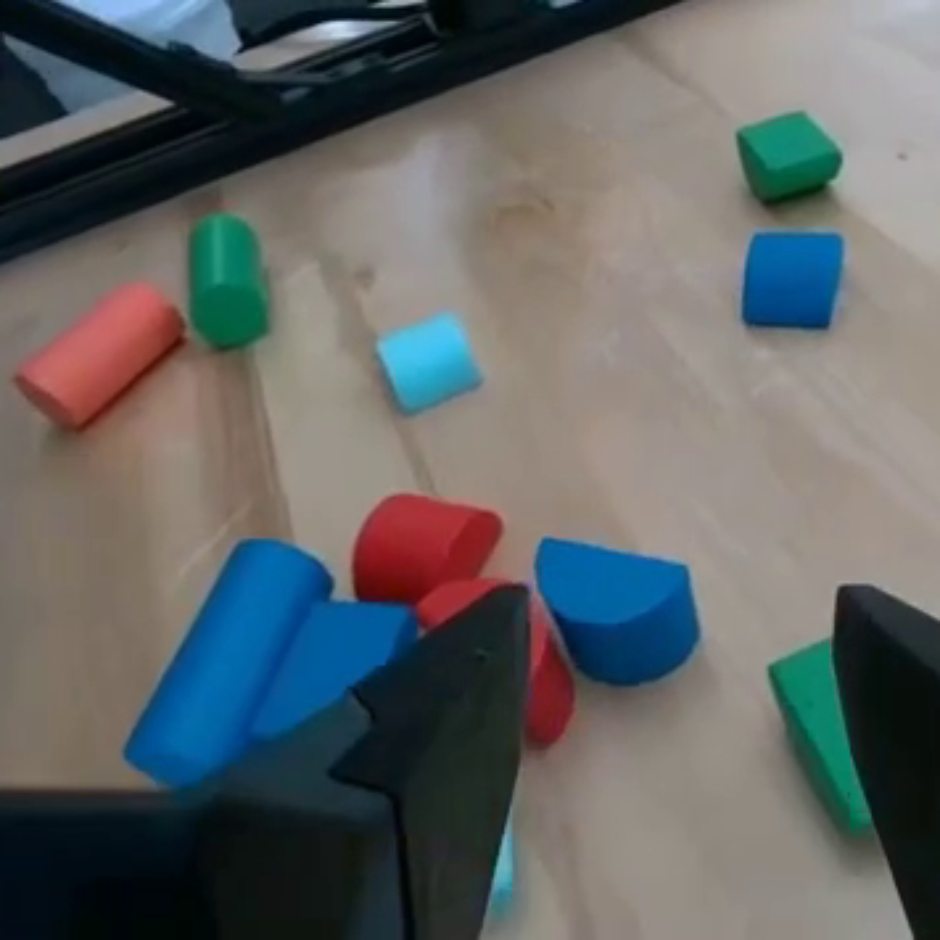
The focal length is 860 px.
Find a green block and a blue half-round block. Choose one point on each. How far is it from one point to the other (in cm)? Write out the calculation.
Green block: pixel (809, 730), depth ≈ 17.8 cm
Blue half-round block: pixel (621, 611), depth ≈ 19.7 cm
Difference in the image plane ≈ 4.4 cm
Depth difference = 19.7 − 17.8 = 1.9 cm
Total distance = √(difference in the image plane² + depth difference²) = √(4.4² + 1.9²) = 4.8 cm
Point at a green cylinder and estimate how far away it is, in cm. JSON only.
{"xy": [223, 275], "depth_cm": 33.9}
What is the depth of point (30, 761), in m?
0.24
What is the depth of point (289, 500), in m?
0.29
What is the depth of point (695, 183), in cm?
36.8
